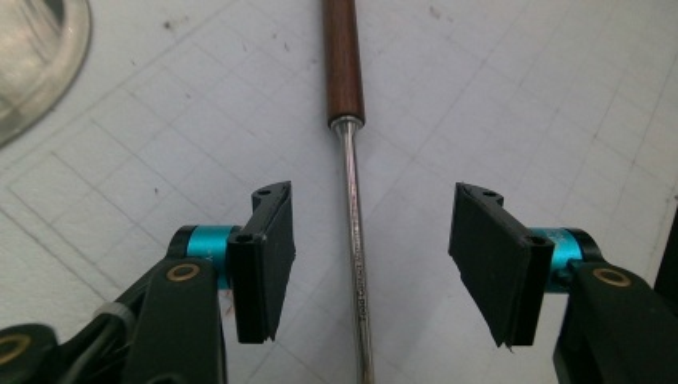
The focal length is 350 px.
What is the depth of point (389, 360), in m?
0.131
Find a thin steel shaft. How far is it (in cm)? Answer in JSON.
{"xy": [347, 125], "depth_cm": 15.1}
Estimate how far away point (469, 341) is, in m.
0.138
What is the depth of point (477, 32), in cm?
20.0
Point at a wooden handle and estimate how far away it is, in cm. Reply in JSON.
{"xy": [342, 52], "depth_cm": 16.0}
